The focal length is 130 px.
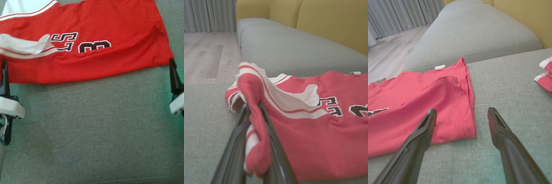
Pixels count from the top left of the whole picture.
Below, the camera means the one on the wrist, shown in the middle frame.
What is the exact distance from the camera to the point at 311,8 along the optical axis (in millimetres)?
1180

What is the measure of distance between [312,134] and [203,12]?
3.574 m

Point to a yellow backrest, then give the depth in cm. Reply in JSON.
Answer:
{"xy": [345, 25], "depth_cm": 84.4}

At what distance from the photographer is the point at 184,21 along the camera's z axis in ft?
8.557

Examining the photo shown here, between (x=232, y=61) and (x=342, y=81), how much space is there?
1266 mm

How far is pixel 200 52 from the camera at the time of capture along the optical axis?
155.3cm

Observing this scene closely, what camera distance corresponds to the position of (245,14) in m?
2.320

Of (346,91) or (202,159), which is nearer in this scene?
(202,159)

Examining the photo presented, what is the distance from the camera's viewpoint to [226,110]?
0.197 meters

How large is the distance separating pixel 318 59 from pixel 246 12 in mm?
2335

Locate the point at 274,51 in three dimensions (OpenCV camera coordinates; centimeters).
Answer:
(-0.8, -18.6, 58.2)

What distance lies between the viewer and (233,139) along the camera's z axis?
65 mm

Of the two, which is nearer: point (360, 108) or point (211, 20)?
point (360, 108)

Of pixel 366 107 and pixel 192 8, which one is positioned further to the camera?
pixel 192 8

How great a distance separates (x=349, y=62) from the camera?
566mm

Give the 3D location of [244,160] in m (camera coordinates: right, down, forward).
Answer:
(-0.015, 0.034, 0.058)

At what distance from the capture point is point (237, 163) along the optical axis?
0.054 m

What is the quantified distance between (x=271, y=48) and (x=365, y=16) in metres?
0.529
